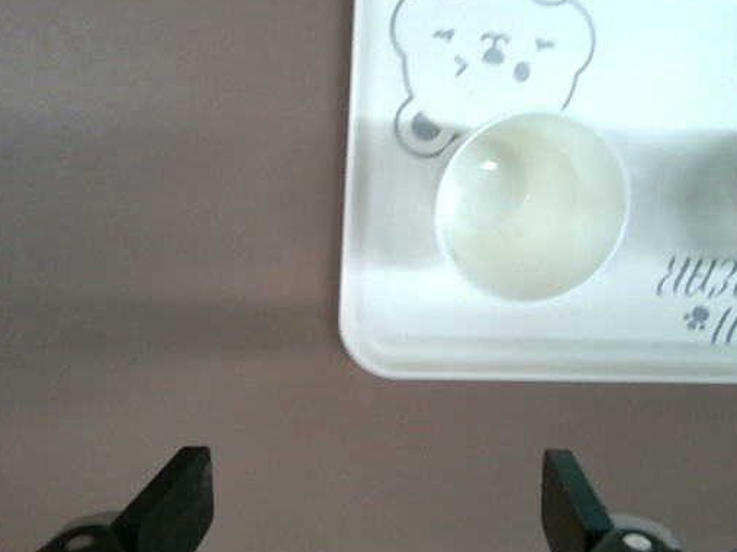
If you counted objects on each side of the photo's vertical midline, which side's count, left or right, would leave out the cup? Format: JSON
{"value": "left"}

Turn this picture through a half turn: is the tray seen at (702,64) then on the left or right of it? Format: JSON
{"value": "left"}

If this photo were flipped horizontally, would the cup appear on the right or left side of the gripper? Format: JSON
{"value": "left"}

